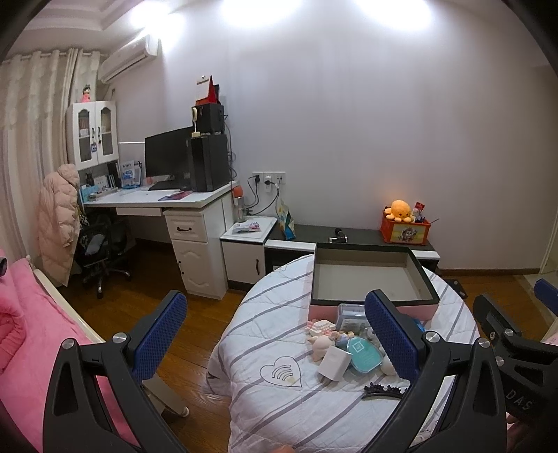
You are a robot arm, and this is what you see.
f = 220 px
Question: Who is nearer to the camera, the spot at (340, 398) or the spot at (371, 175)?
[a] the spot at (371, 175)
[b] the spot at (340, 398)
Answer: b

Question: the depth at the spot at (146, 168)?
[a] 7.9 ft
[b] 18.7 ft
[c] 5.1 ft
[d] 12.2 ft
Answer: c

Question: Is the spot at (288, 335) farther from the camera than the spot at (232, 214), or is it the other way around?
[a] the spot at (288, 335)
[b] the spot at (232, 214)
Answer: b

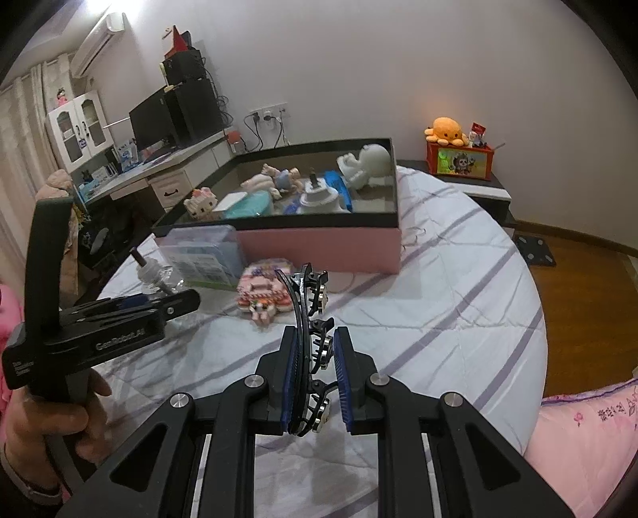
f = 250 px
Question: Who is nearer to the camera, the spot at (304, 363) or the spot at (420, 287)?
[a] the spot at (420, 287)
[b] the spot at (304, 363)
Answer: b

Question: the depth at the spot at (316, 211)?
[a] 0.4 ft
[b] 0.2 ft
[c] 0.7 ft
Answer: c

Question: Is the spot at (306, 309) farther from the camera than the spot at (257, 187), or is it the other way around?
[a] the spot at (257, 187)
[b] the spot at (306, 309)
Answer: a

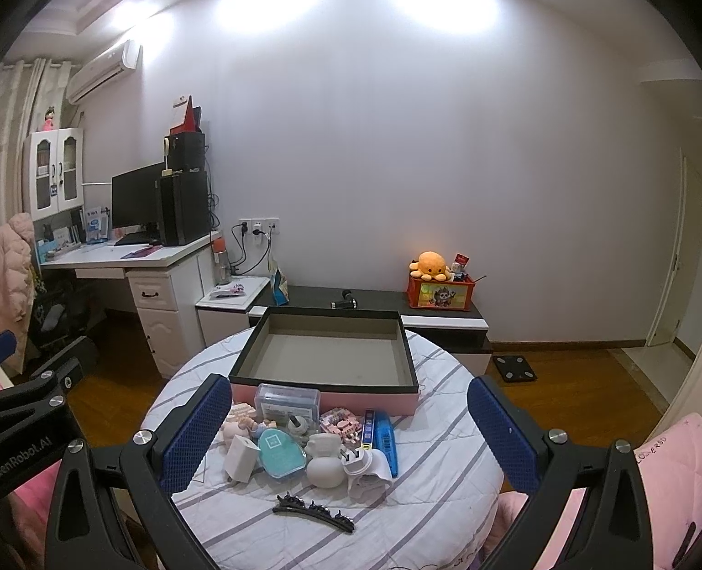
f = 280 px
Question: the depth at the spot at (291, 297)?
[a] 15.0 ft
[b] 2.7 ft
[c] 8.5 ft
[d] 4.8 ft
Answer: d

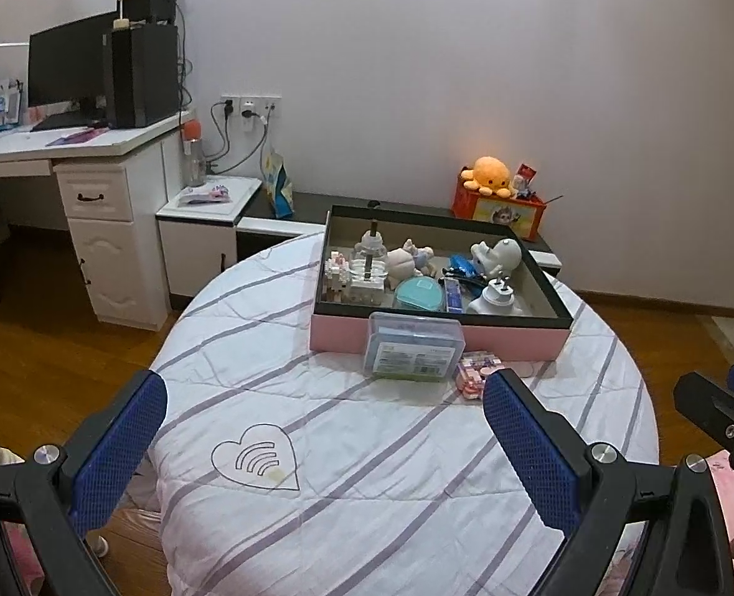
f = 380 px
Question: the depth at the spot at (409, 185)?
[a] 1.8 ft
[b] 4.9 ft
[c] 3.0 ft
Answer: b

